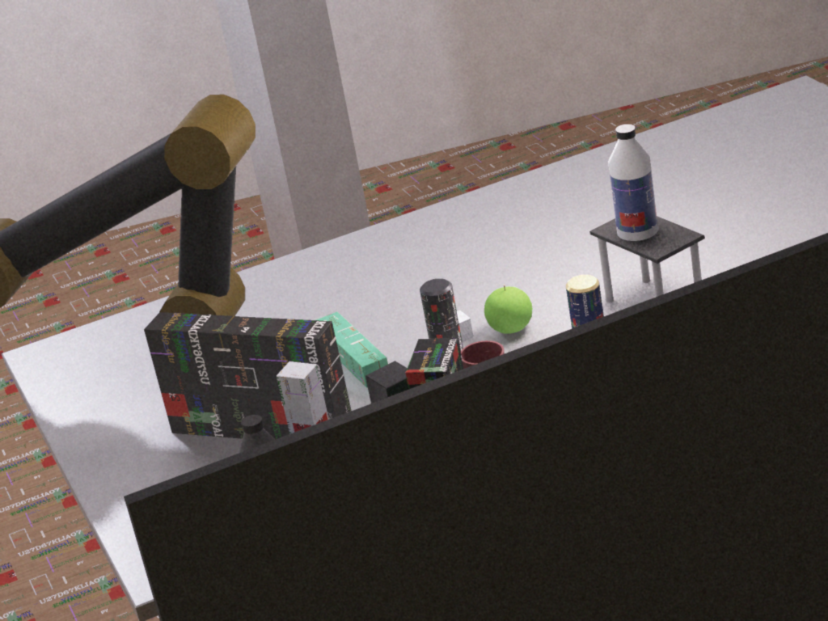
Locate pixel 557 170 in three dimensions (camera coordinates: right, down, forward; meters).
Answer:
(0.275, -0.269, 3.628)

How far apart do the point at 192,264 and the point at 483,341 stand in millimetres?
509

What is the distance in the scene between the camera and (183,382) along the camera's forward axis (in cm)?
295.5

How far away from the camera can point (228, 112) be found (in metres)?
2.96

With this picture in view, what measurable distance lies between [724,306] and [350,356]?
2.658ft

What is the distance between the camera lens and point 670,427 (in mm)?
2477

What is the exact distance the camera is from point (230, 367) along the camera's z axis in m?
2.90

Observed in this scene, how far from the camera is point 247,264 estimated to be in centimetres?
519.7

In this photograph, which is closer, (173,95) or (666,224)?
(666,224)

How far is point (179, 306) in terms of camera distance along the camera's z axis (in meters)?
3.09

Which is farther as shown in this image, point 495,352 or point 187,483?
point 495,352

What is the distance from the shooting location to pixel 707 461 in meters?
2.53

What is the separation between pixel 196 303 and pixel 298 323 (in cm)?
28.3

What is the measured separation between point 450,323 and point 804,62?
305.2 cm

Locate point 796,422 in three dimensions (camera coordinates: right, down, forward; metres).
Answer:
(0.518, 0.152, 2.563)

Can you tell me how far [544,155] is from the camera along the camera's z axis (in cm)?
549.1

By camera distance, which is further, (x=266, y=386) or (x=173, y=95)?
(x=173, y=95)
